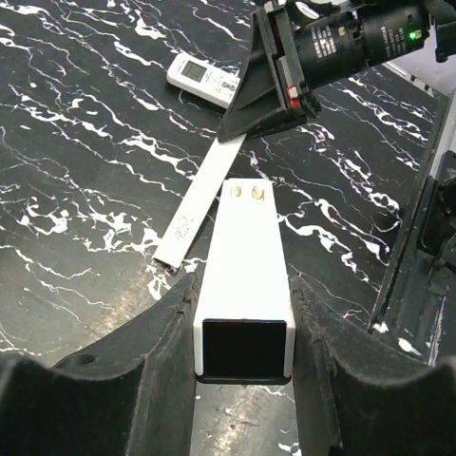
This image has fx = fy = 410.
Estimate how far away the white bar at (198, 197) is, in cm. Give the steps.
Physical size: about 13.6 cm
Edges: (165, 263), (228, 141)
Size in the image = sqrt((228 - 165)^2 + (263 - 141)^2) = 137 px
Distance from the camera = focal length * physical size / size in the image = 410 * 13.6 / 137 = 40.7 cm
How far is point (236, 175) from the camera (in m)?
0.47
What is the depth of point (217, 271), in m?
0.14
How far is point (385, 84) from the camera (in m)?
0.66
